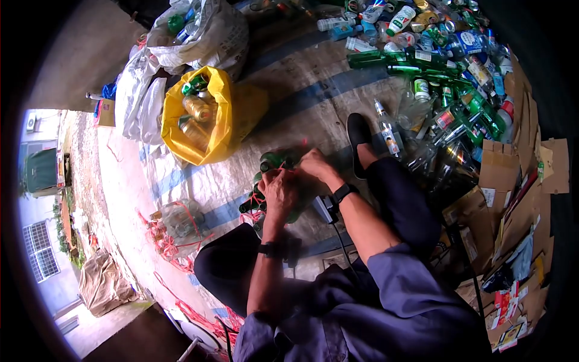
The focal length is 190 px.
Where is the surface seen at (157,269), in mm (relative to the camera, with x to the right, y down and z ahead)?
(-1116, 682, 988)

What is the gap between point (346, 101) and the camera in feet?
2.299

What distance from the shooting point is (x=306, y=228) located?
0.762 m

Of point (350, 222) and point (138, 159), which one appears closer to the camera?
point (350, 222)

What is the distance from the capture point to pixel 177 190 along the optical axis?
2.795ft

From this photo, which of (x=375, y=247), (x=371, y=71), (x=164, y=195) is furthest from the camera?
(x=164, y=195)

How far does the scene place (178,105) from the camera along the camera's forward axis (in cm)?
60.0

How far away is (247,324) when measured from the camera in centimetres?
27.8

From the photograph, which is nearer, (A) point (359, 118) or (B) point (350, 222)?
(B) point (350, 222)

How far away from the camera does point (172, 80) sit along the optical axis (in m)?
0.779

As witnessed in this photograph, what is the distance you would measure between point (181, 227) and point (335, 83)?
0.927 m

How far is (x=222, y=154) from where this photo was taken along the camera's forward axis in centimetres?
56.6

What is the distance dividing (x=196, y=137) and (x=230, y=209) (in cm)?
37.1

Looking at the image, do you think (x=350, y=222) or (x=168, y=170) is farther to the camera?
(x=168, y=170)

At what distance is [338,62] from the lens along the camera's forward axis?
0.692 meters

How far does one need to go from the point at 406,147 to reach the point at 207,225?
998 mm

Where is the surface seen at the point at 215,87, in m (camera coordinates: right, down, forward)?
(-0.300, -0.328, 0.538)

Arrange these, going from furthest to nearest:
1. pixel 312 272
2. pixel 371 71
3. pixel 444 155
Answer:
pixel 312 272, pixel 371 71, pixel 444 155

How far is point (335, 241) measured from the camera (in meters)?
0.758

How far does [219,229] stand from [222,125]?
1.728 feet

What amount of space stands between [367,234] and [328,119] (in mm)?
529

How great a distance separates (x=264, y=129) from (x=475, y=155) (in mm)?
930

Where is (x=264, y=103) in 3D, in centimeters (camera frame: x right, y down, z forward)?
(-15.4, -32.1, 71.0)
